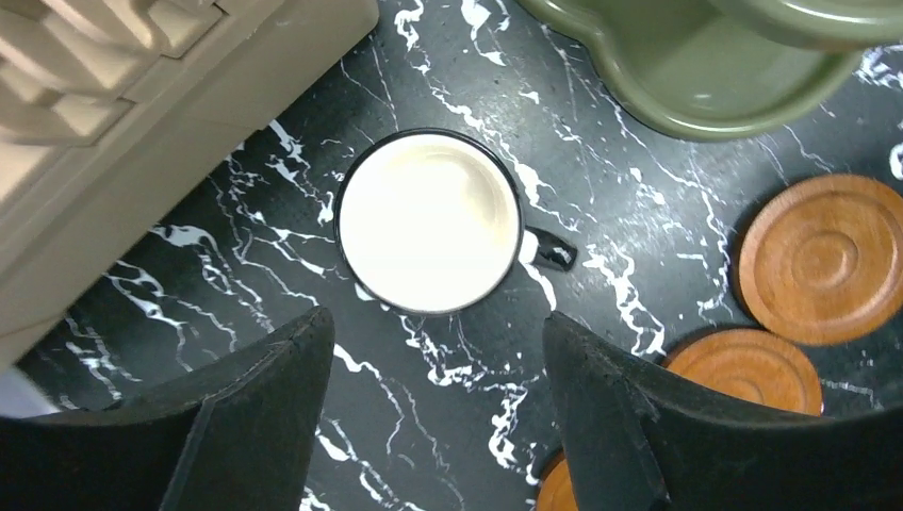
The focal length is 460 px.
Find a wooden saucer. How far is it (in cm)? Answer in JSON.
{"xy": [819, 266], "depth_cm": 29.4}
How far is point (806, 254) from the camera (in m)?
0.292
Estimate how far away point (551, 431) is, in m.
0.332
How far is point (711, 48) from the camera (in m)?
0.276
